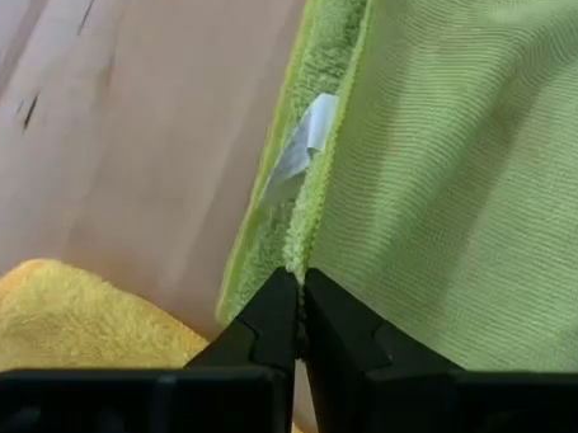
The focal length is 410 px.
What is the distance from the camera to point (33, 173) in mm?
145

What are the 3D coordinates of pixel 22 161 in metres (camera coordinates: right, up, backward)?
(-0.098, 0.020, -0.145)

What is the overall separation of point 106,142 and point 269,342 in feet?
0.379

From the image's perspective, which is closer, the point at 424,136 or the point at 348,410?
the point at 348,410

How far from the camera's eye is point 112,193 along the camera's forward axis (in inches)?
5.82

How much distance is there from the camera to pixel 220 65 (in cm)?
15.5

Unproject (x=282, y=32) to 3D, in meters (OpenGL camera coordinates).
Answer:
(-0.003, 0.071, -0.159)

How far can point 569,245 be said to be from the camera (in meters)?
0.153

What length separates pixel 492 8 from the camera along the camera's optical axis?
0.159 metres

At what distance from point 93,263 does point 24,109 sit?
6.3cm

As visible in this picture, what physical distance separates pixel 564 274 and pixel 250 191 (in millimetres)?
117

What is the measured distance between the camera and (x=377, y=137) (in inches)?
5.89

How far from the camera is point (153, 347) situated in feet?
0.433

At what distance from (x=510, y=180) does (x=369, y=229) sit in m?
0.059

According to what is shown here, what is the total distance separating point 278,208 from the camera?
0.453 ft

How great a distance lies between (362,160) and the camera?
148 millimetres

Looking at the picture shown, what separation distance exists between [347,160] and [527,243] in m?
0.073

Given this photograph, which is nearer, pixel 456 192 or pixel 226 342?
pixel 226 342

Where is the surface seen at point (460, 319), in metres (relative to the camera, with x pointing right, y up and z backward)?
(0.061, -0.037, -0.149)

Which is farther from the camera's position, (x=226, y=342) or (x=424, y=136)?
(x=424, y=136)

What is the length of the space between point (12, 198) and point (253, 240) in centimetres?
9.0
